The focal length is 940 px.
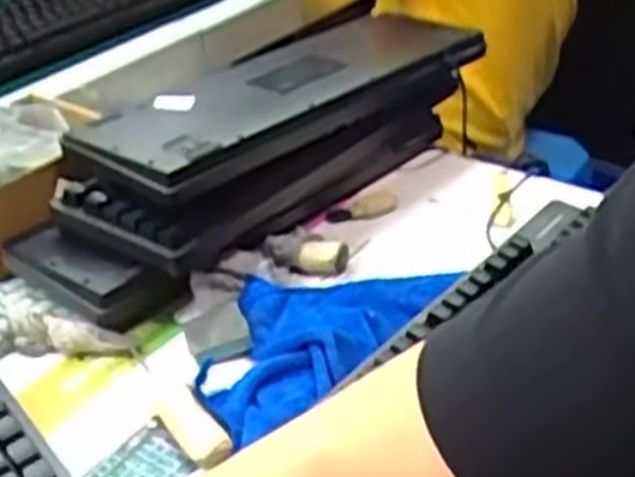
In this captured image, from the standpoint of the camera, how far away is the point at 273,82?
0.838 metres

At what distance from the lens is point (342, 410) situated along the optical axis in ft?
1.122

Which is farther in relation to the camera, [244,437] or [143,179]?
[143,179]

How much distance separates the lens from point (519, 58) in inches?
47.88

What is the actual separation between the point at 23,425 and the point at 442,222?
428 mm

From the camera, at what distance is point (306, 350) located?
64.2 cm

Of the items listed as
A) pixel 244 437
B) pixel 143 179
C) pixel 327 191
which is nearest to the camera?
pixel 244 437

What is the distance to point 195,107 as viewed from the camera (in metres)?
0.765

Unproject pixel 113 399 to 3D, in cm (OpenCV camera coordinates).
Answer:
(-14.2, 11.2, 65.1)

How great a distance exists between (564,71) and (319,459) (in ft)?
3.757

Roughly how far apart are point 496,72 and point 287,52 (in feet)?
1.261

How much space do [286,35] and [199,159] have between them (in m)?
0.535

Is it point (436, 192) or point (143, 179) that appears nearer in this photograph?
point (143, 179)

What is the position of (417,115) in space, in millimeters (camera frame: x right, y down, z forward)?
(96, -118, 913)

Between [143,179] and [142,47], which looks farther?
[142,47]

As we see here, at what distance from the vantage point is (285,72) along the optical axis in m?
0.843

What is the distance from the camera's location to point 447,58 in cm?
92.0

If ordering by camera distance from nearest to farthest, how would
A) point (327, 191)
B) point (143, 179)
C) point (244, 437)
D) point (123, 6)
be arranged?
point (244, 437) → point (143, 179) → point (327, 191) → point (123, 6)

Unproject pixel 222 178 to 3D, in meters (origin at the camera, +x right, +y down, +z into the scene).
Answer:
(-0.073, -0.046, 0.726)

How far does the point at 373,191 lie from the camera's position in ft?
2.828

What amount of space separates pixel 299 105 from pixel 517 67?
1.684 feet

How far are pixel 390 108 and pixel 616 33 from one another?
690 millimetres

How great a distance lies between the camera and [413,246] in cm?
84.5
